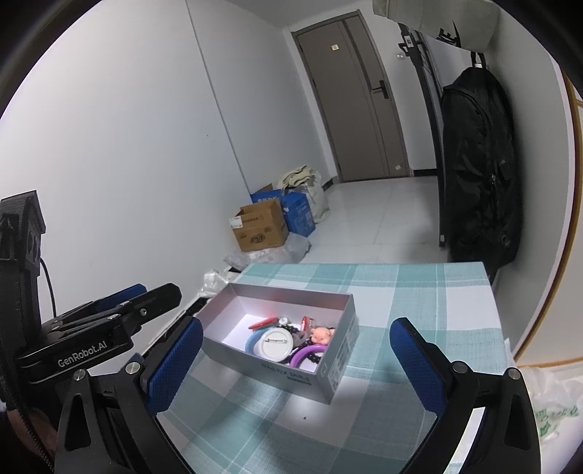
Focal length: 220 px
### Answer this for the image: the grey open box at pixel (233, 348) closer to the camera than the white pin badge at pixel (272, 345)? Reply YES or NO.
YES

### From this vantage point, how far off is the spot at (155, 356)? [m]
about 0.065 m

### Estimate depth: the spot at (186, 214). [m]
about 1.021 m

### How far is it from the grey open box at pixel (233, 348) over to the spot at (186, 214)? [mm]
about 1008 mm

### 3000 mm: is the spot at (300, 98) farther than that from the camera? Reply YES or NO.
NO

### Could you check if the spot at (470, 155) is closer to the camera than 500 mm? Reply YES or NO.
YES

